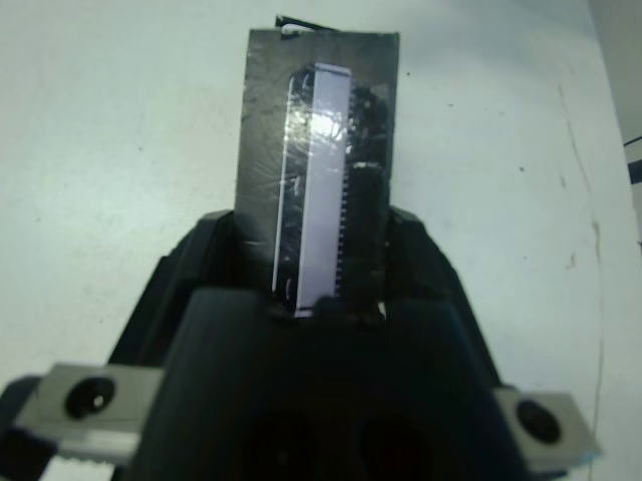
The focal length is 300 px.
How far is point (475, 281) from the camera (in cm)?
14.4
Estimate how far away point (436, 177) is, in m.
0.152
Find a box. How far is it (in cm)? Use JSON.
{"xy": [333, 248], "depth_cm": 9.3}
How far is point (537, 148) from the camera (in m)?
0.175
